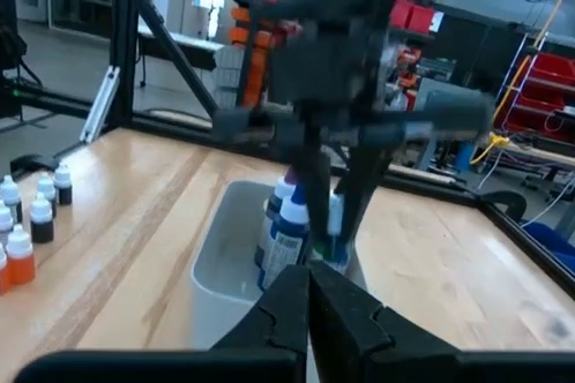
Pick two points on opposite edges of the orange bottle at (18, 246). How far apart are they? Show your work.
True span ≈ 4.8 cm
Edges: (15, 225), (24, 282)
Span in pixels = √((24 - 15)² + (282 - 225)²) = 58 px
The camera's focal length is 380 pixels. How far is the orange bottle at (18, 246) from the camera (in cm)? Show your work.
Depth = focal length · true span / span in pixels = 380 · 4.8 / 58 = 31.4 cm
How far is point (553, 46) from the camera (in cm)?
387.8
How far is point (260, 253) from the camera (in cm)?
38.7
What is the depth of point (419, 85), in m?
2.137
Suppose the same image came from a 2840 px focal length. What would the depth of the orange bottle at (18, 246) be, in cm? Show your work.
Depth = focal length · true span / span in pixels = 2840 · 4.8 / 58 = 235.0 cm
